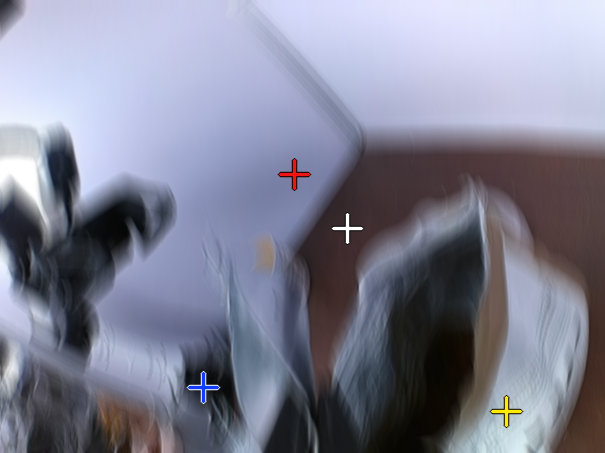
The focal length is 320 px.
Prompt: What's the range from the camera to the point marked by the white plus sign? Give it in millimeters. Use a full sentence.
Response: Measured from the camera, the point marked by the white plus sign is 734 mm away.

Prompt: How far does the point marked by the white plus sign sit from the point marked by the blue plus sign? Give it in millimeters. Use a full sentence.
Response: The Euclidean distance from the point marked by the blue plus sign to the point marked by the white plus sign measures 463 mm.

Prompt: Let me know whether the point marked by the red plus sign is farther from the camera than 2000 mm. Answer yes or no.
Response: No.

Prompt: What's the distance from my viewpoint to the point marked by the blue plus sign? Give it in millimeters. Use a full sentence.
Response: The point marked by the blue plus sign is at a depth of 542 mm.

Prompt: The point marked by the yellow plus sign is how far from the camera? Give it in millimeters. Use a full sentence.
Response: From where the picture was taken, the point marked by the yellow plus sign is about 157 mm away.

